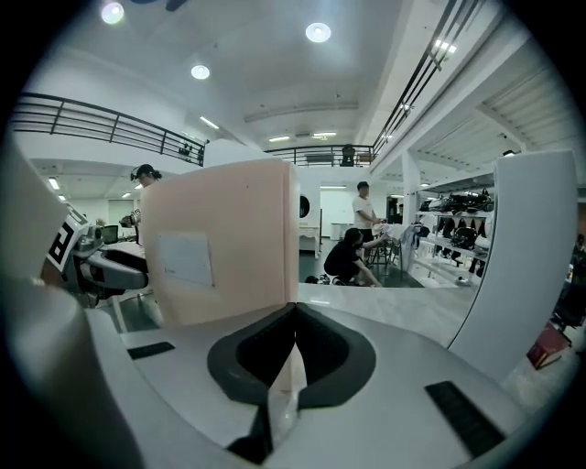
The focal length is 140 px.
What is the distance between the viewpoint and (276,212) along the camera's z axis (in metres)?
0.11

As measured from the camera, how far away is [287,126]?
6.20 m

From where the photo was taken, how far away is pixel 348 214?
5.49 metres

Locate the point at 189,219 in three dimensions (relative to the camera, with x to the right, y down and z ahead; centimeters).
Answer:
(-10.4, -1.6, 11.5)

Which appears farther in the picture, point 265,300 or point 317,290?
point 317,290

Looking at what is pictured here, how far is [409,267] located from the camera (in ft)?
6.97

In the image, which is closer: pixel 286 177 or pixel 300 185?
pixel 286 177

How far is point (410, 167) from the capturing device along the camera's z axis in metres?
1.96

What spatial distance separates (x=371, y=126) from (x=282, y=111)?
4014 mm

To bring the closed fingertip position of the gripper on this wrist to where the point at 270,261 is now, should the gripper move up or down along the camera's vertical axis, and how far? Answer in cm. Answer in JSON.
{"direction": "up", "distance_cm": 3.2}

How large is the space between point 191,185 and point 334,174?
17.306 ft

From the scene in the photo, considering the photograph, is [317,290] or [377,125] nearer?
[317,290]

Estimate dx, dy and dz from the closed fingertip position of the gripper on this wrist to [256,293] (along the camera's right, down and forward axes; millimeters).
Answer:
(-29, 0, 13)

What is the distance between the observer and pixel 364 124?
4.66 m

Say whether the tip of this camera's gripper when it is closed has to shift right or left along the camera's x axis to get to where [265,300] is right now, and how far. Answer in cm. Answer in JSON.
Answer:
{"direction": "left", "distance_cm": 2.3}

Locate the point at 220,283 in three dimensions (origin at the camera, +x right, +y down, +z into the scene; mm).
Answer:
(-74, 46, 121)

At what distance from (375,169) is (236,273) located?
490.1 cm

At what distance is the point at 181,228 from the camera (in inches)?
4.62

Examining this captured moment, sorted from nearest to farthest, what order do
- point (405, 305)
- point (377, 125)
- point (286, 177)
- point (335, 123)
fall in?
1. point (286, 177)
2. point (405, 305)
3. point (377, 125)
4. point (335, 123)

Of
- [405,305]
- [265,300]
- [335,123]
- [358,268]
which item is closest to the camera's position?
[265,300]

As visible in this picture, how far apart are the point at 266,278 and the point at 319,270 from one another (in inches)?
98.50

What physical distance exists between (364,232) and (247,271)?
2646 mm

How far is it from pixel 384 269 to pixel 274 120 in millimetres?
7699

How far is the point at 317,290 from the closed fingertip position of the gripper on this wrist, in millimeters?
414

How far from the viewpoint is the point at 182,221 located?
0.12 meters

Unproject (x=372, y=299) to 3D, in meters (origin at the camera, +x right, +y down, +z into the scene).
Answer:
(0.260, 0.218, 0.412)

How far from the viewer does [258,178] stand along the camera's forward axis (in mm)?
104
